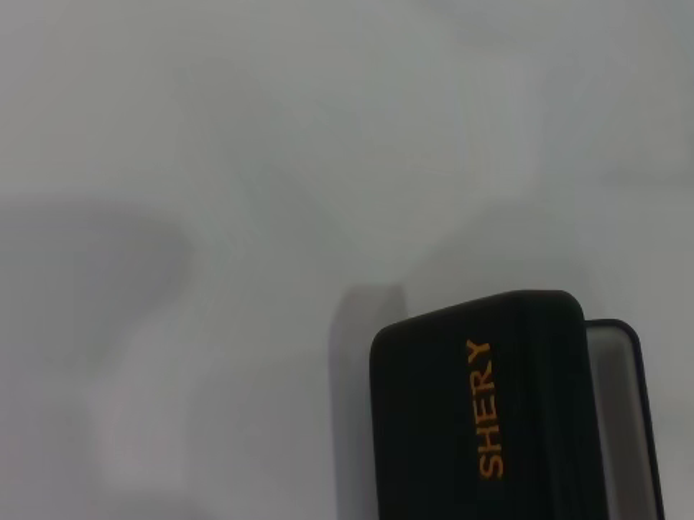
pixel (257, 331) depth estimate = 259 mm
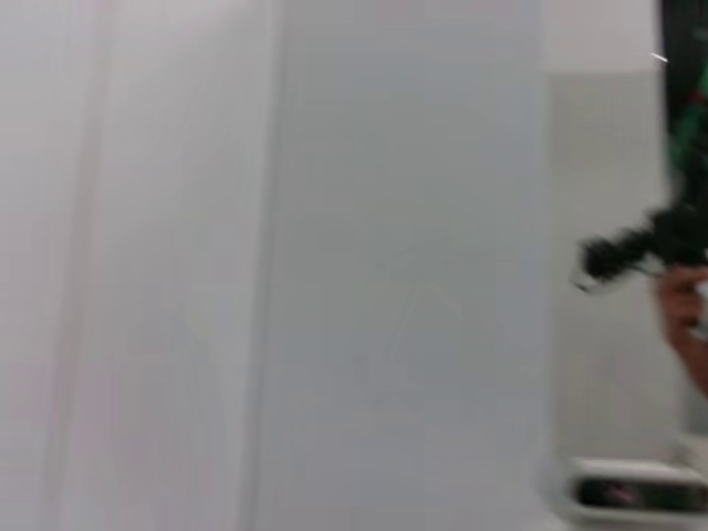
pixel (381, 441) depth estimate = 854 mm
